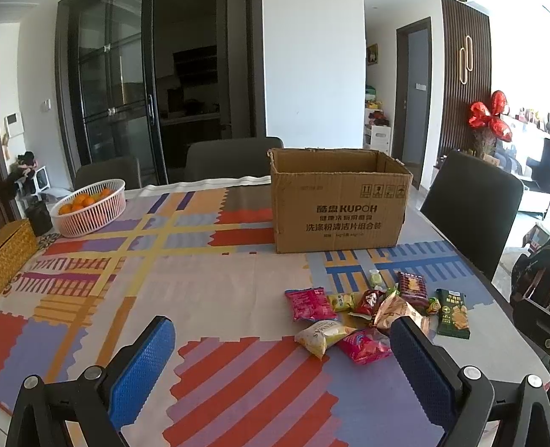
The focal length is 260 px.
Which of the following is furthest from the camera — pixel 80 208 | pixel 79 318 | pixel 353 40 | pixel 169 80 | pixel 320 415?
pixel 169 80

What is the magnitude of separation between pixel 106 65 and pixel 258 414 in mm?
2112

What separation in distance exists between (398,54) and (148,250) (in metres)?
3.82

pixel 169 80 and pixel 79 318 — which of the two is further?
pixel 169 80

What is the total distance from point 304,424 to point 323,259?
0.926 ft

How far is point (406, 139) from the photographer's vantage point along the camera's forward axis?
3.29 metres

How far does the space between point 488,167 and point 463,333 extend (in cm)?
69.4

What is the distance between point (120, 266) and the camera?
0.44 meters

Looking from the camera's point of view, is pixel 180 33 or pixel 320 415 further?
pixel 180 33

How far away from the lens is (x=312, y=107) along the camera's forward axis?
1426 mm

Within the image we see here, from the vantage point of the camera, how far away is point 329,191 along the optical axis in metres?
0.39

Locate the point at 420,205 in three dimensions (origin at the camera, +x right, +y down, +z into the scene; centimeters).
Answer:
(149.8, -21.2, 239.2)

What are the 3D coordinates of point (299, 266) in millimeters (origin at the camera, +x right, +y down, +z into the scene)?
(40, 70, 423)

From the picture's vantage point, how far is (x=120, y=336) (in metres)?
0.29

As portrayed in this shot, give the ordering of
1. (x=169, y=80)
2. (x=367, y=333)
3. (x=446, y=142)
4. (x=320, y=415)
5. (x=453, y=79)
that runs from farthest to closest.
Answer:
(x=169, y=80) > (x=446, y=142) > (x=453, y=79) > (x=367, y=333) > (x=320, y=415)

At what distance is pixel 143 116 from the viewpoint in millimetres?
1522

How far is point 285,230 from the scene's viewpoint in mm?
429

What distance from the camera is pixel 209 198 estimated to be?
0.71 meters

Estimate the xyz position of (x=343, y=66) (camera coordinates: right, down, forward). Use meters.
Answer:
(0.390, -0.936, 1.300)

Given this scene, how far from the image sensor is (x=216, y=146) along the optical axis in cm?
93.3

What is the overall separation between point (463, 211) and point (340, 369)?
2.542 feet

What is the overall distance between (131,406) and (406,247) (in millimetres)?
500
